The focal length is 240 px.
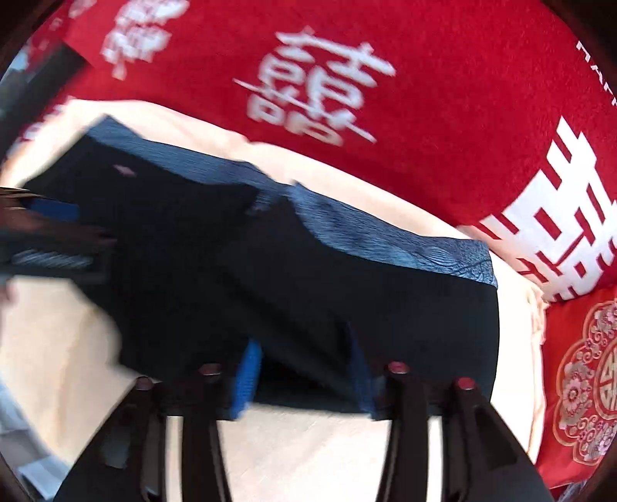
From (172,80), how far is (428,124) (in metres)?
0.369

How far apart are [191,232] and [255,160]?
172 mm

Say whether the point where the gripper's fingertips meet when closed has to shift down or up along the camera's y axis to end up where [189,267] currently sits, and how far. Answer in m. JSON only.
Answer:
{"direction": "up", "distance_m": 0.033}

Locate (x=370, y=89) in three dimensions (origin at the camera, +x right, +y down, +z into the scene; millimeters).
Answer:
(72, -185, 198)

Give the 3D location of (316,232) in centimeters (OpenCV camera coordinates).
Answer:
(0.9, -2.1, 17.4)

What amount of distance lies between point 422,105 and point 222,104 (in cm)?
26.6

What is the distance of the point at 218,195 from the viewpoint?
6.87 inches

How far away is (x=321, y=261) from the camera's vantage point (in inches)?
6.45

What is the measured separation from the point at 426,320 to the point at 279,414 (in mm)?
140

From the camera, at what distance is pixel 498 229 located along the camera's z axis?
0.829 ft

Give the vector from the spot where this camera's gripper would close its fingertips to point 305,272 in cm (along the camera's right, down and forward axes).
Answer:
(0.1, -2.9, 2.7)

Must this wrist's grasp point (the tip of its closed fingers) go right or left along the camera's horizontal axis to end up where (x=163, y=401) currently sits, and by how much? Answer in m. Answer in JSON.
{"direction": "left", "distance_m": 0.047}

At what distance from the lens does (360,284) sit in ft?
0.536

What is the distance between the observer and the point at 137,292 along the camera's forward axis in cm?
14.1

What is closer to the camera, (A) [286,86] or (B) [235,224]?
(B) [235,224]

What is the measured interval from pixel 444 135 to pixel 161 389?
30.6 centimetres

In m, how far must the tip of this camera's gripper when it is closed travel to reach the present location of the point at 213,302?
0.059

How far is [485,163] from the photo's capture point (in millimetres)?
199

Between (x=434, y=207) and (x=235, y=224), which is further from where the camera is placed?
(x=434, y=207)

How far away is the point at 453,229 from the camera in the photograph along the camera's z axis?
0.289 metres

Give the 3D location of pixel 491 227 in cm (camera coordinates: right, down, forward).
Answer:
(26.9, -4.8, 25.6)

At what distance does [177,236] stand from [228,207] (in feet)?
0.145

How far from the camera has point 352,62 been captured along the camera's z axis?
0.597ft

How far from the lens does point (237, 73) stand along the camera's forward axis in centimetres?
23.0
